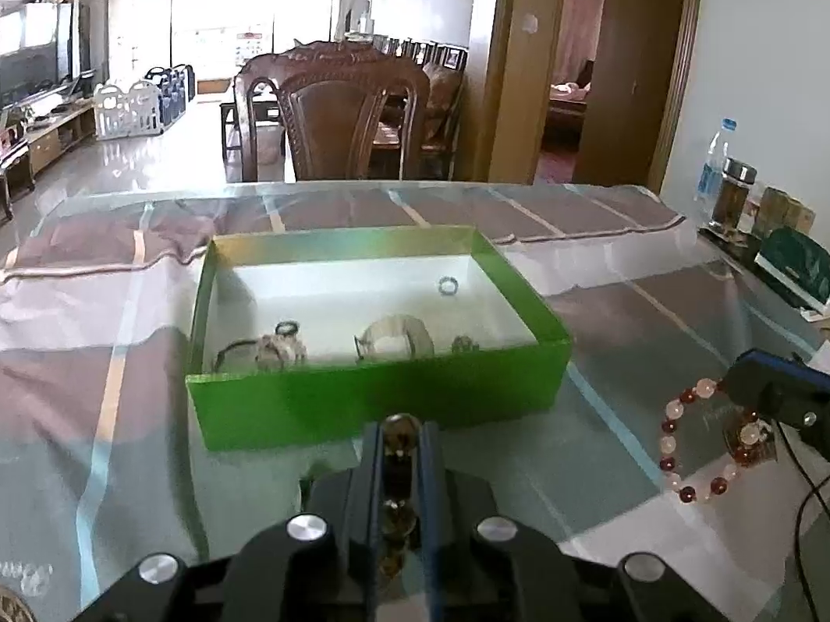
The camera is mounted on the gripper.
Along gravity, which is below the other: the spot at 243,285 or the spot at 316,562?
The spot at 243,285
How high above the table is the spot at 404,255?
Roughly 1.5 inches
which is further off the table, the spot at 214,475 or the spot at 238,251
The spot at 238,251
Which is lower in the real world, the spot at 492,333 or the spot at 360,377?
The spot at 492,333
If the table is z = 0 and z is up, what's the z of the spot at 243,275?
Roughly 1.1 inches
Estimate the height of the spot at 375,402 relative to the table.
Roughly 1.5 inches
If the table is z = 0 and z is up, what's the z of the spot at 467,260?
Roughly 1.3 inches
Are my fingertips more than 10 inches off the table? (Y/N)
N
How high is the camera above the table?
Roughly 10.6 inches
